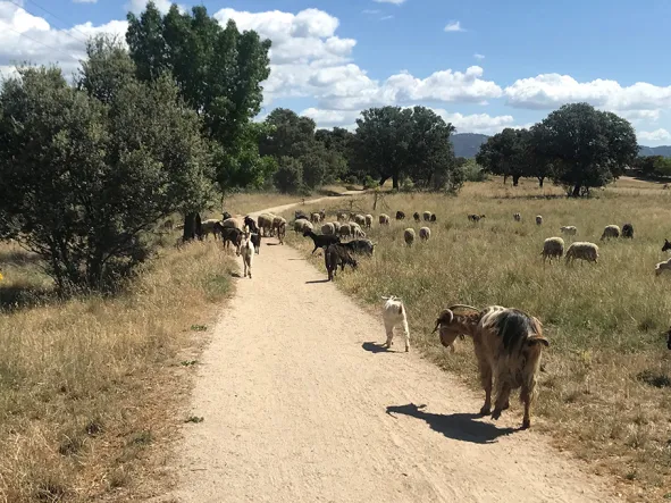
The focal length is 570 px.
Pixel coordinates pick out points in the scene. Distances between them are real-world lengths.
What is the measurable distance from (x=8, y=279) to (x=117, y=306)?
35.2ft

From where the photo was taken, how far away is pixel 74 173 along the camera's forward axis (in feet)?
51.3

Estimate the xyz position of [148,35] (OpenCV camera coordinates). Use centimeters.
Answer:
(-844, -972, 2567)

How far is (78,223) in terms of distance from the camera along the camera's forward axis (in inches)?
637

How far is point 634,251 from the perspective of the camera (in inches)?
784

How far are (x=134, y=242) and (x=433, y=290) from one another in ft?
33.4

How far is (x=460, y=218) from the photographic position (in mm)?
34903

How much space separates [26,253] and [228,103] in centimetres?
1205

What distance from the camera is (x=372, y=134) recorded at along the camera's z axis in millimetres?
72366

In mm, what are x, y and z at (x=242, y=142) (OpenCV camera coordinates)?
(-4703, -5513, 28726)

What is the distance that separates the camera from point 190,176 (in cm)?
1774

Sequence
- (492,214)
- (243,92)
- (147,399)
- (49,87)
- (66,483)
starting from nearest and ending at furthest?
(66,483)
(147,399)
(49,87)
(243,92)
(492,214)

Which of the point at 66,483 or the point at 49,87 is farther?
the point at 49,87

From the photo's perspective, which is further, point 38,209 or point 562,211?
point 562,211

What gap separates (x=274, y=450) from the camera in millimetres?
6345

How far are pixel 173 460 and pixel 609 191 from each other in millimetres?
65550

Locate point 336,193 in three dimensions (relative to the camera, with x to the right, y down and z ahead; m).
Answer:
(0.16, -7.37, 72.07)

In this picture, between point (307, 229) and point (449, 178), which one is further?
point (449, 178)

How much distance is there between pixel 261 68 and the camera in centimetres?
2764

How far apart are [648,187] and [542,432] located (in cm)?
7897

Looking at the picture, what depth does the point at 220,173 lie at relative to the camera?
1103 inches

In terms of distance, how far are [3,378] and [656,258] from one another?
1841cm

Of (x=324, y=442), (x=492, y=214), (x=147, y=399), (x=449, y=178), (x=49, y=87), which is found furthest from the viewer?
(x=449, y=178)
